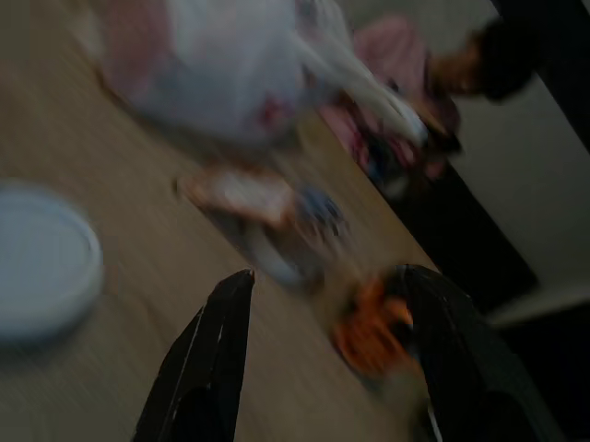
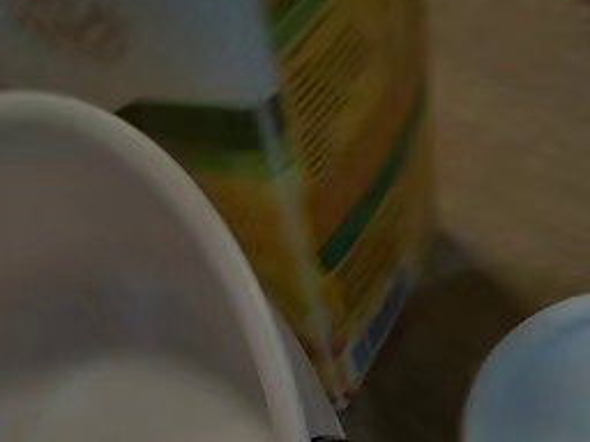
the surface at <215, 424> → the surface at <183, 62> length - 60 mm
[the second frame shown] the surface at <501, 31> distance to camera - 306 mm
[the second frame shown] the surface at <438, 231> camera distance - 262 mm
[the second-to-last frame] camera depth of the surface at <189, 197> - 304 mm
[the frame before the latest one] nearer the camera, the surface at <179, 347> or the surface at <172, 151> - The surface at <179, 347>
